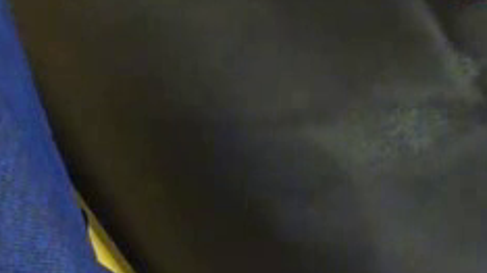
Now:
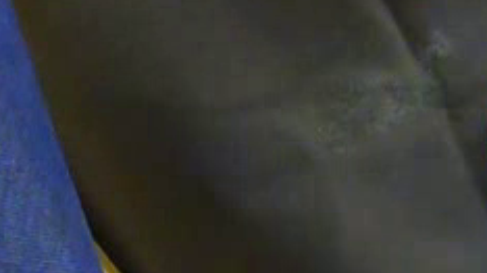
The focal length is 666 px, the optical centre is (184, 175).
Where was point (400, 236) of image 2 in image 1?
[444, 256]
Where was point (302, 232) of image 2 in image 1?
[344, 251]
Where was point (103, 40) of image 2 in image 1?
[140, 48]
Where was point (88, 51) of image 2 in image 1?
[124, 58]
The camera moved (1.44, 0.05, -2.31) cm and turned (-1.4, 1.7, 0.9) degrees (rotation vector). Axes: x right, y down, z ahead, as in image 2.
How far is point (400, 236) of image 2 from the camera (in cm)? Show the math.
Match in image 1: (444, 256)
Lens distortion: too large to triangulate
Depth by eye ≈ 52.7 cm
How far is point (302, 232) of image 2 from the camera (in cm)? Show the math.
Match in image 1: (344, 251)
Lens distortion: too large to triangulate
Depth by eye ≈ 53.3 cm
